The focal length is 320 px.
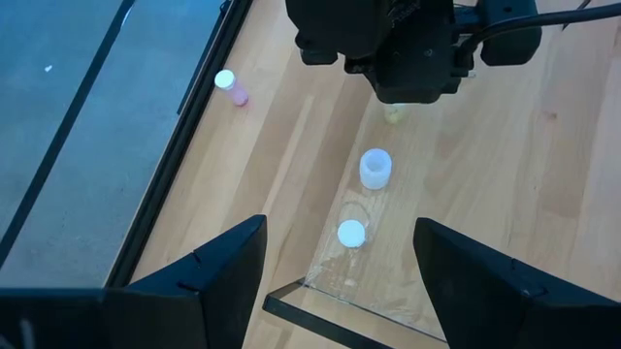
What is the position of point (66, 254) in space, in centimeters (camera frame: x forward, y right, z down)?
(137.6, -109.5, 34.2)

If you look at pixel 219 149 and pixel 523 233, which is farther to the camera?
pixel 219 149

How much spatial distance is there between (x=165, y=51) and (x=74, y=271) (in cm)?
110.1

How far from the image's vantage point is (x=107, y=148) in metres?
1.476

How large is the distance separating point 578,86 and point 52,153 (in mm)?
1960

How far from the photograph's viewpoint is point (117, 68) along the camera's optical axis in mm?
1575

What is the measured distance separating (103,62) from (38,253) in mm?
968

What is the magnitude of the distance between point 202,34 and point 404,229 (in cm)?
155.9

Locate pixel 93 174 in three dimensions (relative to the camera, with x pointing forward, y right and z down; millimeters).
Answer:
(1453, -1027, -11)

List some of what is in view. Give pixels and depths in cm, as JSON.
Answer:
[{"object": "pink bottle", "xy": [230, 88], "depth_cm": 43.2}]

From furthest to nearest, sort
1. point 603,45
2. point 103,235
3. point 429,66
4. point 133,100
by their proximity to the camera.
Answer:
1. point 133,100
2. point 103,235
3. point 603,45
4. point 429,66

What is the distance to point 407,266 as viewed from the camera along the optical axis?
350 millimetres

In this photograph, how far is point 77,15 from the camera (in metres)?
1.695

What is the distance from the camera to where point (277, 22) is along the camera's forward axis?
0.502 meters

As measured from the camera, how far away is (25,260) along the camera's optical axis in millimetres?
1399

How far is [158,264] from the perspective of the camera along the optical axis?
439mm

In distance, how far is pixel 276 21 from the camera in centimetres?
50.3

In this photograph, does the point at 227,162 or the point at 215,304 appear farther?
the point at 227,162
